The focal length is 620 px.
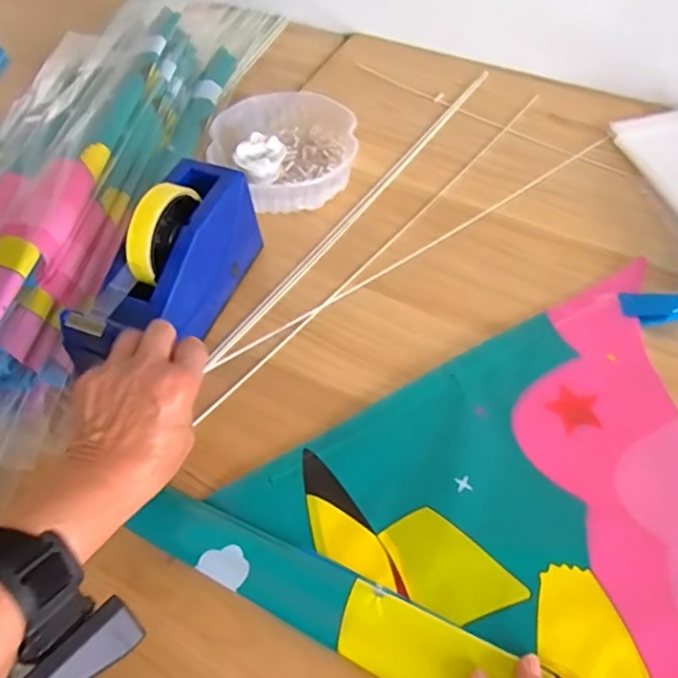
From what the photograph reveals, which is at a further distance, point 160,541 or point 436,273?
point 436,273

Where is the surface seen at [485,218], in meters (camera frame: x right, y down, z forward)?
(0.142, -0.117, 0.597)

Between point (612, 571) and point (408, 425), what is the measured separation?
0.559 ft

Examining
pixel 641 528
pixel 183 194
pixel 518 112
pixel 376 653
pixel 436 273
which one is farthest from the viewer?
pixel 518 112

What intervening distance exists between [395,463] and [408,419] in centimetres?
3.7

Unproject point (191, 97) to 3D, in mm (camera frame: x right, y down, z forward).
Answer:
(-175, -287, 733)

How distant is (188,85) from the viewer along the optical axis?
0.74 metres

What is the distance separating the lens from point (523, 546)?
1.409 feet

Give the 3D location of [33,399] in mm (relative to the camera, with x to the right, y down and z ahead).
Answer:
(-243, 48, 490)

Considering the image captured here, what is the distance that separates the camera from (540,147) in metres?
0.68

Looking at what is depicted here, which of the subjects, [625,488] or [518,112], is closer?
[625,488]

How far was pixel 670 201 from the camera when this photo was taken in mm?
635

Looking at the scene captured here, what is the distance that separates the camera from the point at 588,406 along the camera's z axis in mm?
488

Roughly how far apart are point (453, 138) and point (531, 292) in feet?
0.74

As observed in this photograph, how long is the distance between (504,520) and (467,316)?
18.8cm

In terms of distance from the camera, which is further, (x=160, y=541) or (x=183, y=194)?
(x=183, y=194)

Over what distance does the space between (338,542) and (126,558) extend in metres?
0.15

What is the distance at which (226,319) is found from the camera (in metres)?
0.56

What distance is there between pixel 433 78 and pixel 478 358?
424mm

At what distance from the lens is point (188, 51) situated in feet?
2.57

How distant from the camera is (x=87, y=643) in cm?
33.0

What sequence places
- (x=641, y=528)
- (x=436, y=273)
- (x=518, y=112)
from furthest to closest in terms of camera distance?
(x=518, y=112), (x=436, y=273), (x=641, y=528)

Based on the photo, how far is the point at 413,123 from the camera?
2.396 feet
